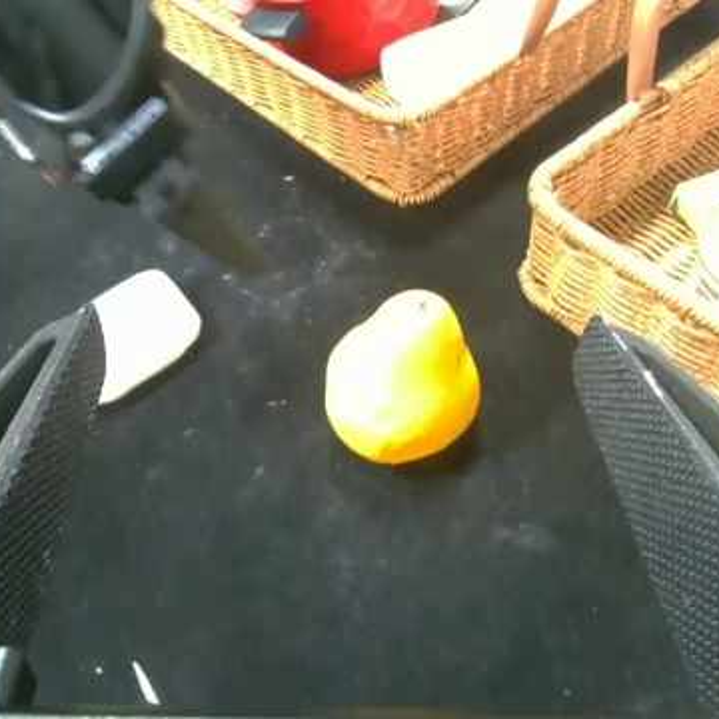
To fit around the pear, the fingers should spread 3 in.
